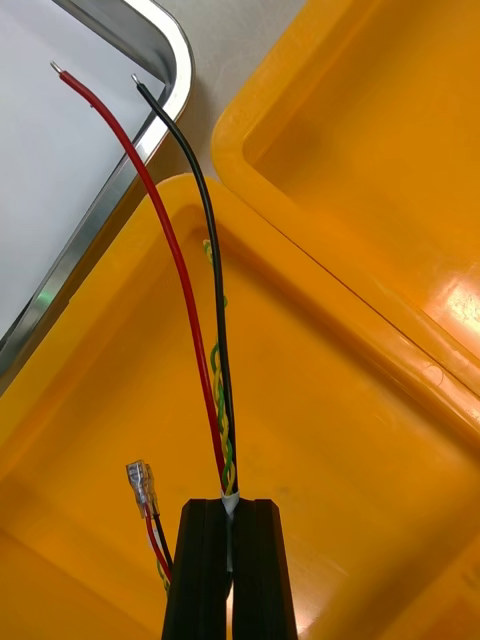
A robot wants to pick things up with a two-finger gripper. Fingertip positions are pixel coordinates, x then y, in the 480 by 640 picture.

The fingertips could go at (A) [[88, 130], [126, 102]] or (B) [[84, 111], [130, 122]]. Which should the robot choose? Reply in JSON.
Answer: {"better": "A", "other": "slips"}

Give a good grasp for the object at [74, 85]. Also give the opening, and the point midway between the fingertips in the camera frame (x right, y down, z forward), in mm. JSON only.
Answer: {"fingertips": [[91, 132], [123, 99]], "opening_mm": 28, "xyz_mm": [-75, -124, 238]}

